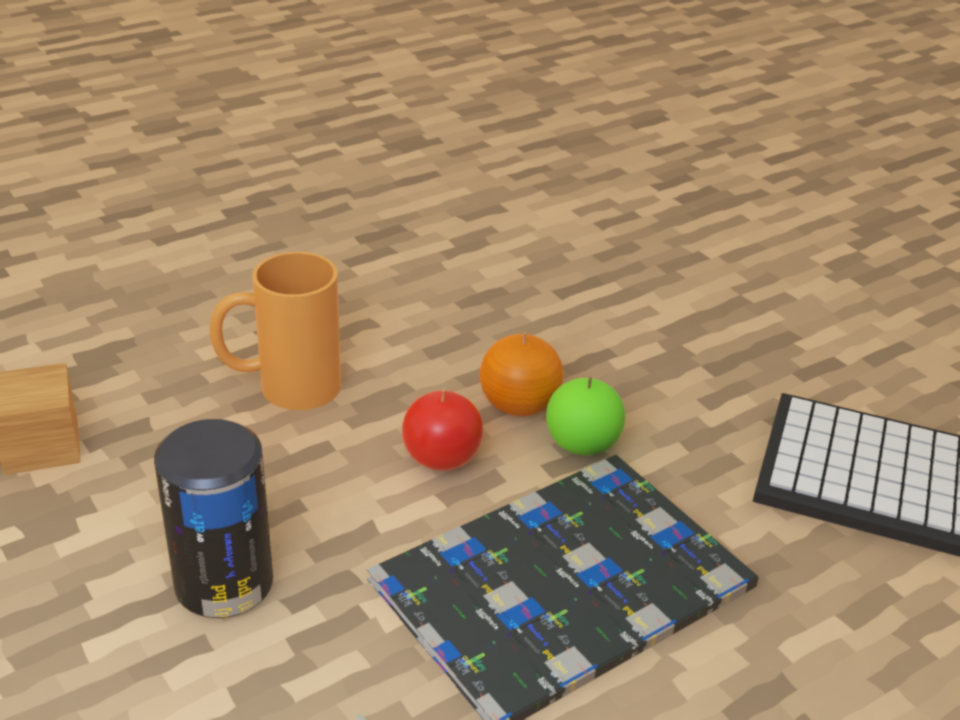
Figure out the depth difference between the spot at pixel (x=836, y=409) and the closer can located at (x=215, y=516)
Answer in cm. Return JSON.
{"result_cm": 24.2}
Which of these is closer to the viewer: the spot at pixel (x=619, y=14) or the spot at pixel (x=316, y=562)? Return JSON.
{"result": "spot at pixel (x=316, y=562)"}
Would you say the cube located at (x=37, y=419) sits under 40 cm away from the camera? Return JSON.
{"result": false}
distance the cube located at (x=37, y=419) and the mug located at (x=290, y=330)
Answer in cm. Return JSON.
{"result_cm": 19.5}
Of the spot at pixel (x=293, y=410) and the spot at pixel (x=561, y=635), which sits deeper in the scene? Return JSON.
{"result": "spot at pixel (x=293, y=410)"}
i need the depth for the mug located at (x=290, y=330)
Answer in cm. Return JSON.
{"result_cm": 93.5}
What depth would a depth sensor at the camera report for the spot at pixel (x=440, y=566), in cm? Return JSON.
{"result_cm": 83.5}
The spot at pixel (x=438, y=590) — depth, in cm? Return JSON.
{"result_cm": 81.7}
